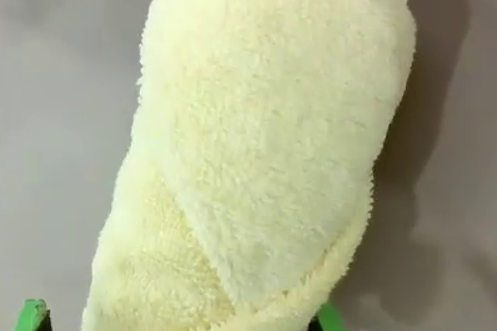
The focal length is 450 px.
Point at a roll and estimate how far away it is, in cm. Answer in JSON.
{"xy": [257, 176], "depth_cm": 11.5}
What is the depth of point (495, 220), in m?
0.124
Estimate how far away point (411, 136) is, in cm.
14.1
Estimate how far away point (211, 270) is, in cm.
12.2
